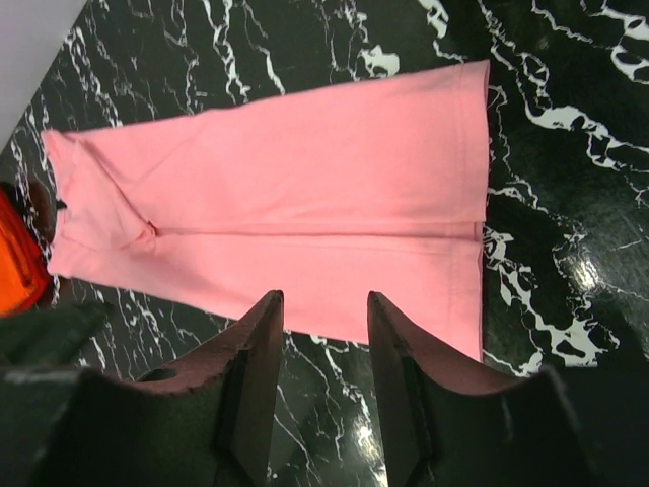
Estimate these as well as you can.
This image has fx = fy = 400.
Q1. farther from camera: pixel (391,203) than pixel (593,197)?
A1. yes

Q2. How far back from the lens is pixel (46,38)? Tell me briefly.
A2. The depth is 545 mm.

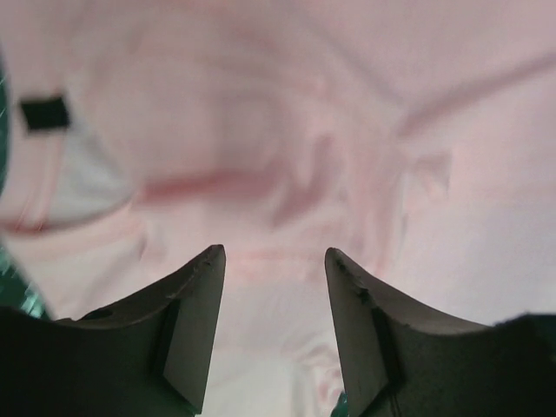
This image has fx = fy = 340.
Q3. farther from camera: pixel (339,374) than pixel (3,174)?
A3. yes

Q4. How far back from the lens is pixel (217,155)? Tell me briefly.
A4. The depth is 181 mm.

